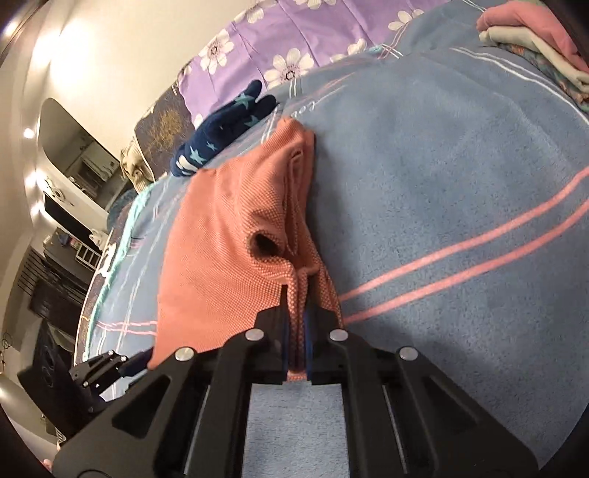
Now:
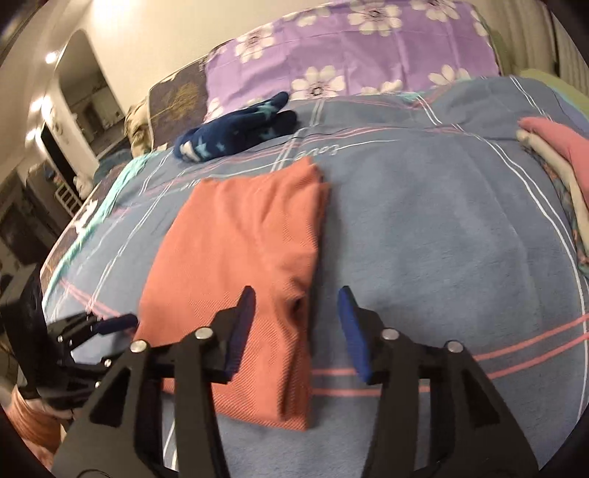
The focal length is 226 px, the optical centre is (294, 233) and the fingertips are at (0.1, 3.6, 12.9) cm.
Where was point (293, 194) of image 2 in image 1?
[280, 149]
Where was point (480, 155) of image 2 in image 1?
[447, 59]
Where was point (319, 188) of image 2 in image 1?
[302, 136]
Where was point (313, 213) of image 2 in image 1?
[301, 155]
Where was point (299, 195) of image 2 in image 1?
[286, 147]
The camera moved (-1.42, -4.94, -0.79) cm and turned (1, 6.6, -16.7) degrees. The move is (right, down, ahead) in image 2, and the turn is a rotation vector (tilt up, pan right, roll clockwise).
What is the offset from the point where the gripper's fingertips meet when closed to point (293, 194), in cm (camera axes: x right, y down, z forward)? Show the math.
Match in image 1: (280, 149)
Lens distortion: too large to triangulate
Depth ≈ 23.2 cm
Right of the camera = (x − centre x) × depth / focal length = (293 − 294) × 23.2 / 226 = -0.1 cm
Down from the camera = (y − centre y) × depth / focal length = (194 − 233) × 23.2 / 226 = -4.0 cm
From the fingertips = (right, down, depth) − fingertips = (-0.1, -4.0, 23.2) − (0.1, 3.6, 12.9) = (-0.2, -7.6, 10.3) cm
Between the fingers? no
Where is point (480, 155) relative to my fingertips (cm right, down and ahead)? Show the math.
Match in image 1: (447, 59)
Lens distortion: too large to triangulate
Depth ≈ 18.1 cm
Right of the camera ≈ 21.4 cm
Down from the camera ≈ -8.9 cm
From the fingertips = (right, down, depth) − fingertips = (21.4, -8.9, 18.1) − (0.1, 3.6, 12.9) = (21.3, -12.5, 5.2) cm
Between the fingers? no
